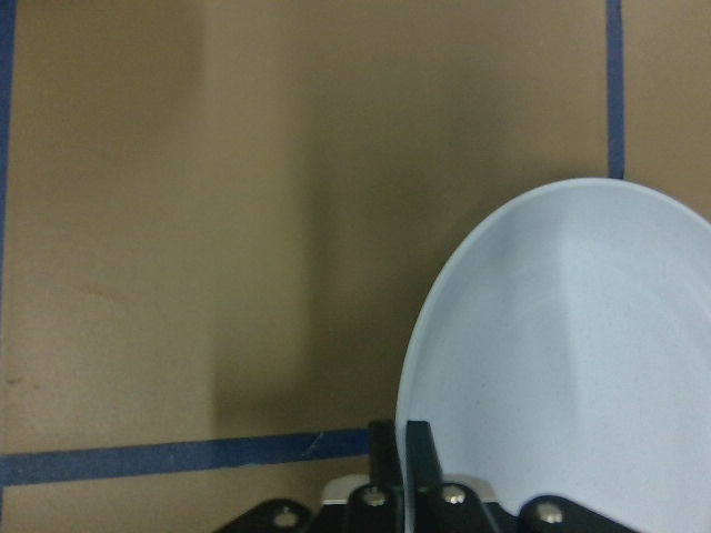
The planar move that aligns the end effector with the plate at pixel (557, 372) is 7 centimetres to the right and 1 centimetre up.
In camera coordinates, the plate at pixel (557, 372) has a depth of 22 centimetres.
